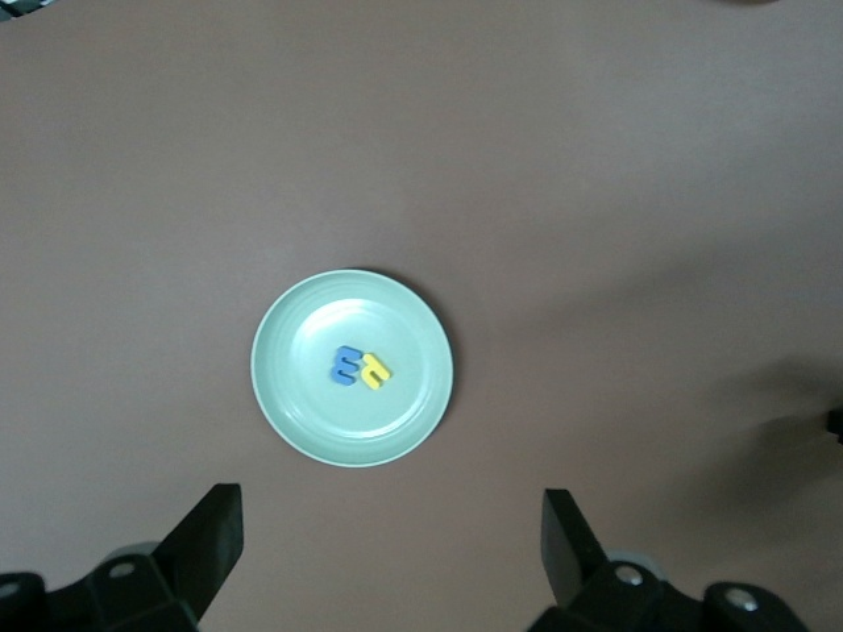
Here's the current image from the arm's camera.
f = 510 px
The breadth of the plate @ (352, 362) is about 20 cm.
From where the picture was taken, the plate @ (352, 362) is about 52 cm away.
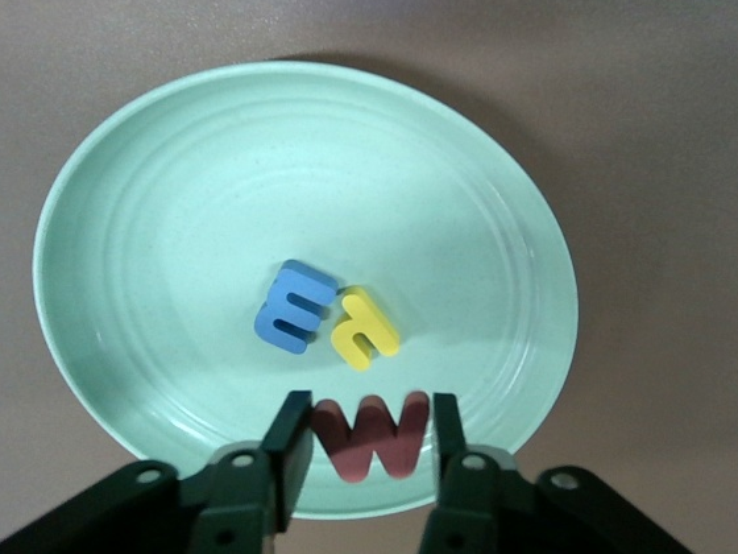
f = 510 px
From where the picture was taken, the plate @ (239, 170) is about 18 cm away.
